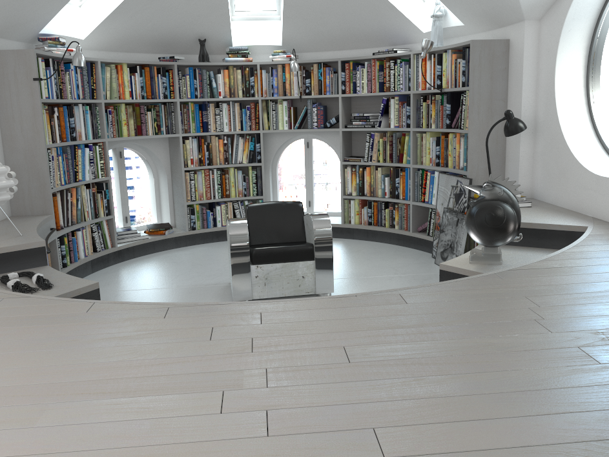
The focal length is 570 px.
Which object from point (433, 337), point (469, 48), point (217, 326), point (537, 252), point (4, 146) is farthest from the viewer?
point (469, 48)

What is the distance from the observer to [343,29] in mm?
6272

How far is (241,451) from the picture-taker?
141cm

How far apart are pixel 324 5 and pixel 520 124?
2.59 metres

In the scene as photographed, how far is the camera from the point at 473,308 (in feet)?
7.64

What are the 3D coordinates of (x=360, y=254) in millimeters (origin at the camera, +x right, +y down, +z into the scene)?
(580, 273, 5982)

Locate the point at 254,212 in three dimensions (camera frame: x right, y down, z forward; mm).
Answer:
(-432, -144, 4979)

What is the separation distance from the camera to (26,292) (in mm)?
3270

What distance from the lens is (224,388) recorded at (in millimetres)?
1730

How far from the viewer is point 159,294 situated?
16.1 ft

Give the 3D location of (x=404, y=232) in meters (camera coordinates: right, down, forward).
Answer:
(1.09, 0.05, 6.22)

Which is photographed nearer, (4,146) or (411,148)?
(4,146)

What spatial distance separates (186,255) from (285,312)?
398cm

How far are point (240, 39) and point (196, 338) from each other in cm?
519

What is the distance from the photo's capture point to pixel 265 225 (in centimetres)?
495

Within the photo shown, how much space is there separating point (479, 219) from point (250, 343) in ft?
6.46

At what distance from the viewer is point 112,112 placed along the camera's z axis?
5.79m

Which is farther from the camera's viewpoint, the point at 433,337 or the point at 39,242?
the point at 39,242

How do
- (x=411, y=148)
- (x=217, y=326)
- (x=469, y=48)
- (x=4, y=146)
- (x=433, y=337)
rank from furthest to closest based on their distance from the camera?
(x=411, y=148) → (x=469, y=48) → (x=4, y=146) → (x=217, y=326) → (x=433, y=337)

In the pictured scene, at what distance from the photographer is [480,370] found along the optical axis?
1.79 meters

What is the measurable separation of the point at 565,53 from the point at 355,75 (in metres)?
2.39

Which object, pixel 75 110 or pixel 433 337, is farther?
pixel 75 110

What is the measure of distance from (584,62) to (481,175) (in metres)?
1.23
